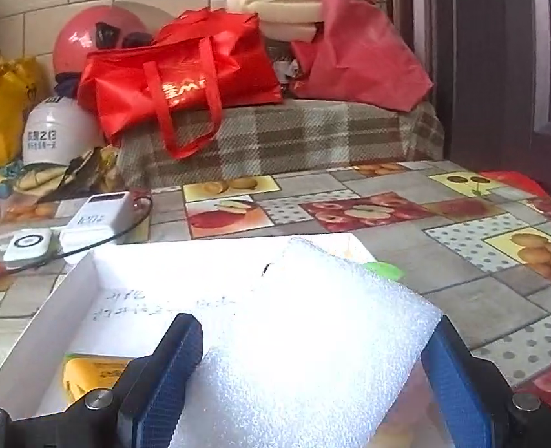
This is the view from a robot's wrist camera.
**Give the depth of the white tray near (57, 295) relative to the camera. Measure in mm. Leave out the unit.**
271

**The white tray near (57, 295) from the yellow pack near (96, 375), distance (mm)? Leave out the unit.**
121

**Could you estimate how far pixel (480, 416) is from the camera (mm)? Leave out the unit.**
68

